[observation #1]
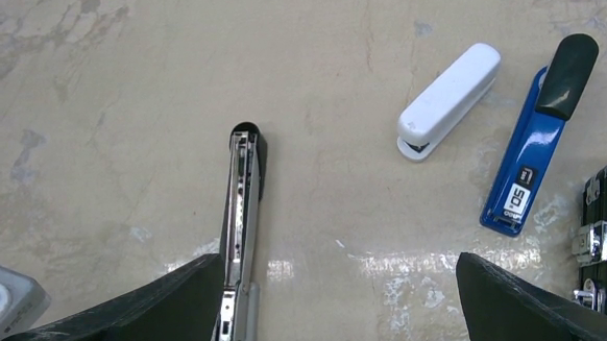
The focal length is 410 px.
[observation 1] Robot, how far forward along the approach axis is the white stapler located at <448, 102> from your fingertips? 7.2 in.
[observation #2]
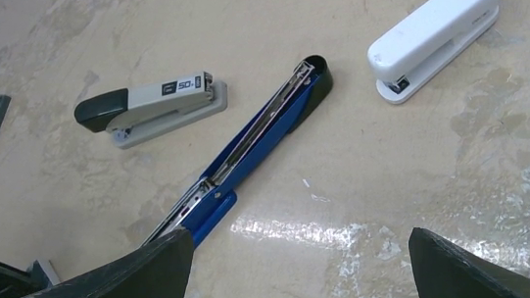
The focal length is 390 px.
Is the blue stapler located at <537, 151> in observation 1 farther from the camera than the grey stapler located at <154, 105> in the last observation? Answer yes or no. No.
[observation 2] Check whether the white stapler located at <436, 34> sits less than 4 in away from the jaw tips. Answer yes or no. No.
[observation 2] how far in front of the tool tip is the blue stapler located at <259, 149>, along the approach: 6.1 in.
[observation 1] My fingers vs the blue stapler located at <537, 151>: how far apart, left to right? 5.6 in right.
